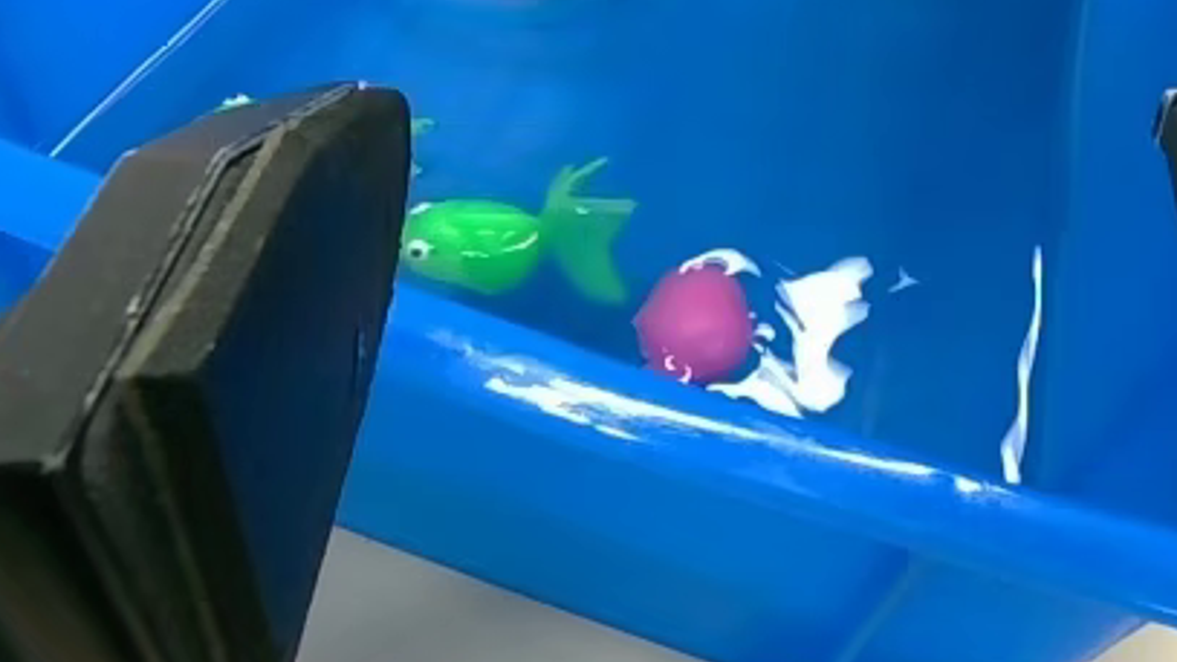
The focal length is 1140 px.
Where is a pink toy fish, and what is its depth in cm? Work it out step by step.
Pixel: (695, 328)
Edge pixels: (639, 341), (747, 311)
Apparent size = √((747 - 639)² + (341 - 311)²) = 112 px
Physical size ≈ 1.9 cm
Depth = focal length × physical size / apparent size = 1140 × 1.9 / 112 = 19.3 cm
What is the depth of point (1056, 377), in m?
0.199
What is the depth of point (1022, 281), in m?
0.216
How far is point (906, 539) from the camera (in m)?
0.115
